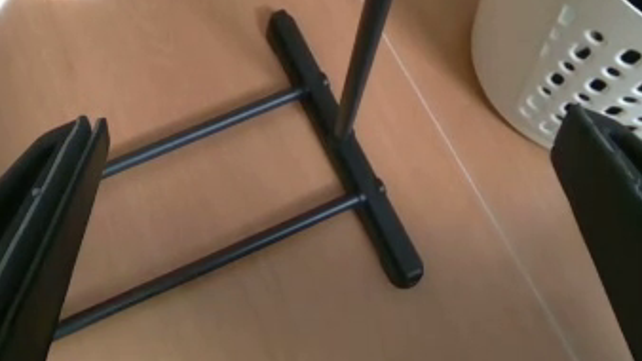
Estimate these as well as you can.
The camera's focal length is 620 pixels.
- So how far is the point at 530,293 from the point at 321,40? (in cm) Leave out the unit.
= 43.3
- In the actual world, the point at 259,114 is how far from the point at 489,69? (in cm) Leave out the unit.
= 30.2
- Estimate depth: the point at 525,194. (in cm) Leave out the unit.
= 82.5
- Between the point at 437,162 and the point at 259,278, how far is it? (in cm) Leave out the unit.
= 27.8
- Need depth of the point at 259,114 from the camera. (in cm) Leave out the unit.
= 83.4
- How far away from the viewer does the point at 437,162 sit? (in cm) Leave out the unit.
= 83.2
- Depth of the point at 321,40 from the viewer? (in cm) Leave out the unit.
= 88.0
